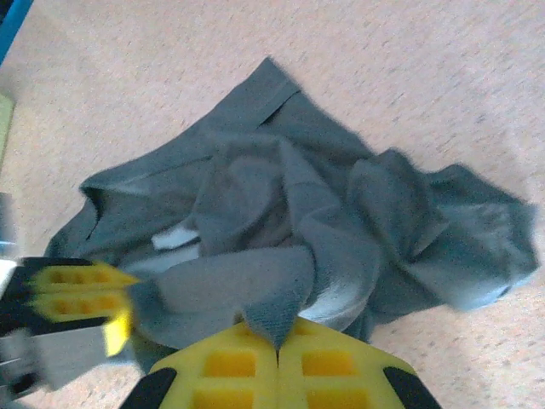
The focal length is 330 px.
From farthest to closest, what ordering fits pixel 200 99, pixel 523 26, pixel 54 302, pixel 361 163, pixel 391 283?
pixel 200 99 → pixel 523 26 → pixel 361 163 → pixel 391 283 → pixel 54 302

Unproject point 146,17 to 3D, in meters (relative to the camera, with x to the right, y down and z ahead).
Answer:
(-0.202, -0.302, 0.523)

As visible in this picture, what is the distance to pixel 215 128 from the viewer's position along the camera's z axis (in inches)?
14.76

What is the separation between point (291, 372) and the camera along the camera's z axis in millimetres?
62

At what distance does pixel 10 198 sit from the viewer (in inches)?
19.08

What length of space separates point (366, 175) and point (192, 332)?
180 mm

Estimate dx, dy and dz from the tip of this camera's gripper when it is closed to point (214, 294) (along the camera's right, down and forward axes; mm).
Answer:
(-33, 11, 83)

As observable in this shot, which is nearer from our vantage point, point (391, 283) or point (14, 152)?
point (391, 283)

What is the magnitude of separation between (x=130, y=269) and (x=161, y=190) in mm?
90

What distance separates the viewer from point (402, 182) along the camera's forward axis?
0.875 ft

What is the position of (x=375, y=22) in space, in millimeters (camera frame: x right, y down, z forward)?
(117, -212, 378)

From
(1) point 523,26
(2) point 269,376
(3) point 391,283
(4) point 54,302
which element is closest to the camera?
(2) point 269,376

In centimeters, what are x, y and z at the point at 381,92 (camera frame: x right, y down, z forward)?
(11.3, -12.1, 34.6)

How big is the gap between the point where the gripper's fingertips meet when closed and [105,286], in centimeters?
15.0

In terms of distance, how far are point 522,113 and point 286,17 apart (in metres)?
0.29

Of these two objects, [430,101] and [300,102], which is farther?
[300,102]

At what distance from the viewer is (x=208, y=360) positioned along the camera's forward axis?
0.226 ft

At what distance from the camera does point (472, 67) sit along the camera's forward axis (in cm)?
32.3

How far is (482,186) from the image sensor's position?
0.893 ft

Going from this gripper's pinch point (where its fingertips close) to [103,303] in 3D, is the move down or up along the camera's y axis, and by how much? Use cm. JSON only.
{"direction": "down", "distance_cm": 2.1}

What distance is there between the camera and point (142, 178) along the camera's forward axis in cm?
38.0

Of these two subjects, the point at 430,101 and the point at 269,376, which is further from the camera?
the point at 430,101

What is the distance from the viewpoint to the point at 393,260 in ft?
0.82

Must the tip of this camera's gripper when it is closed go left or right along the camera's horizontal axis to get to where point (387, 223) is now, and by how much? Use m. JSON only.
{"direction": "right", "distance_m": 0.086}

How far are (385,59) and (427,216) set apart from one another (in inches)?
8.06

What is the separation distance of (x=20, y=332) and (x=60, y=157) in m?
0.40

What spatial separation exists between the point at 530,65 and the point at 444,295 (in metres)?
0.23
